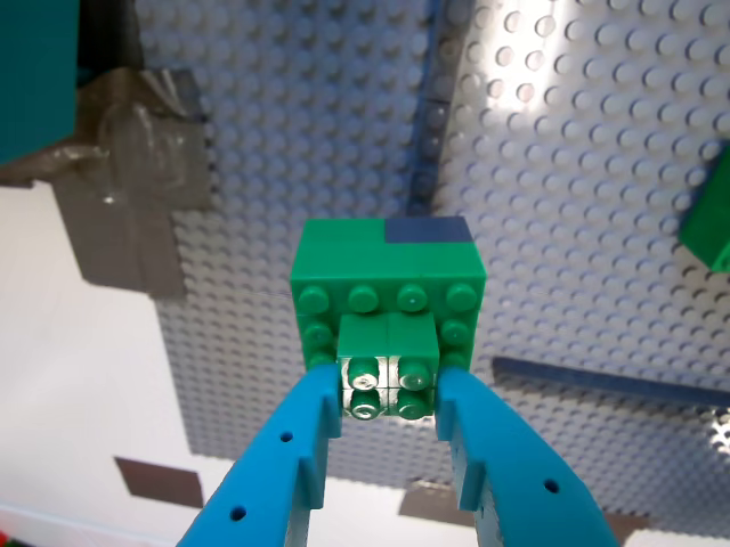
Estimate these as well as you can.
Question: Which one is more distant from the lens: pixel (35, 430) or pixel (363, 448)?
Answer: pixel (35, 430)

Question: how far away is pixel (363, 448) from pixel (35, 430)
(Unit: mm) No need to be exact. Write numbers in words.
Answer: two hundred one millimetres

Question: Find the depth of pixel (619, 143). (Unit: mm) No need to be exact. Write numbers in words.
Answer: one hundred eleven millimetres

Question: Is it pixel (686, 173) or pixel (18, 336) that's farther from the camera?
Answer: pixel (18, 336)

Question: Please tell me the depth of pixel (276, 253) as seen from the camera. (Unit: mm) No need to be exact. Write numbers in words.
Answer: one hundred forty-seven millimetres

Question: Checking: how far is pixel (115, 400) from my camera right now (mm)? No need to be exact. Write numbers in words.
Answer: two hundred fourteen millimetres

